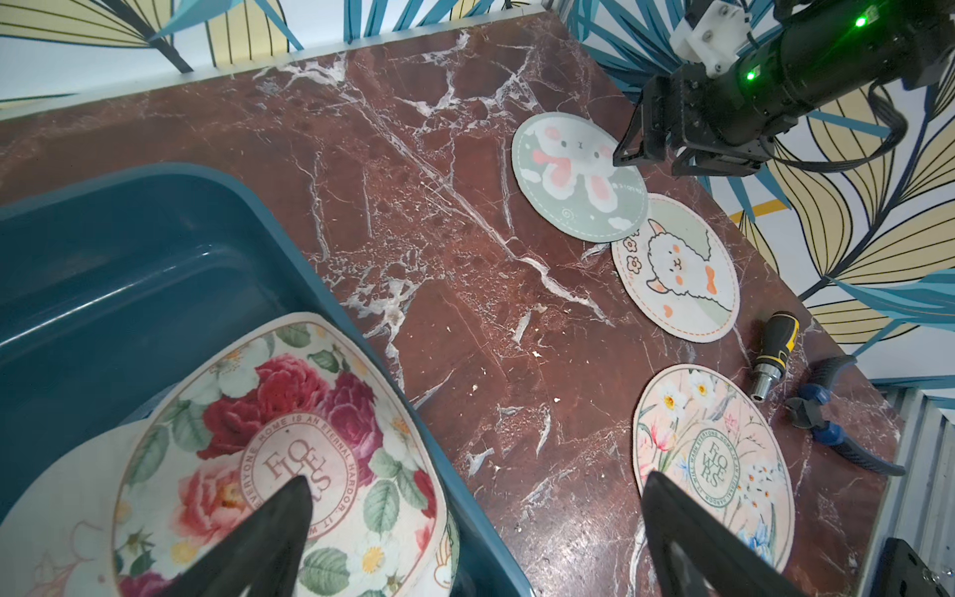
- Which way to the stubby black-and-yellow screwdriver from the tool tip, left or right?
A. left
B. right
- B
- Is the round rose-printed coaster @ (704, 438) within a radius of 20 cm around the gripper fingertips?
A. Yes
B. No
- B
- How far is the stubby black-and-yellow screwdriver in front of your fingers, counting only the gripper's forward direction?
A. 13.6 cm
B. 25.3 cm
- B
